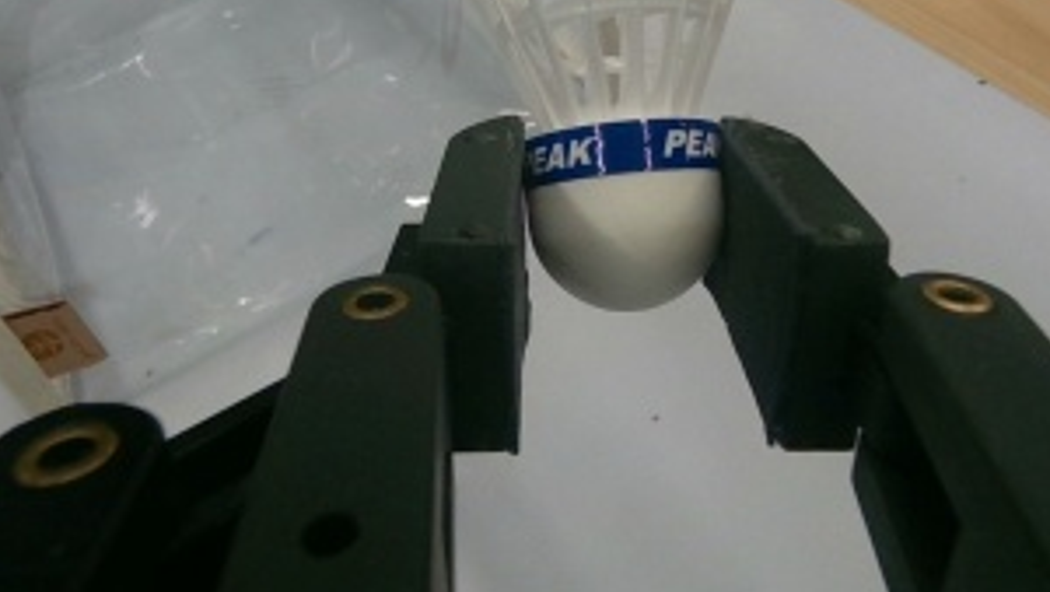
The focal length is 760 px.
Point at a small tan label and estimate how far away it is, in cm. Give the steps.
Position in the image: (50, 327)
Opposite edges: (32, 355), (78, 318)
Apparent size = √((78 − 32)² + (355 − 318)²) = 59 px
Physical size ≈ 1.8 cm
Depth = focal length × physical size / apparent size = 760 × 1.8 / 59 = 23.2 cm
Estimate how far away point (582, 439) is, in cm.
24.7
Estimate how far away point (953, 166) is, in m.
0.300
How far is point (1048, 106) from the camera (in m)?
0.342
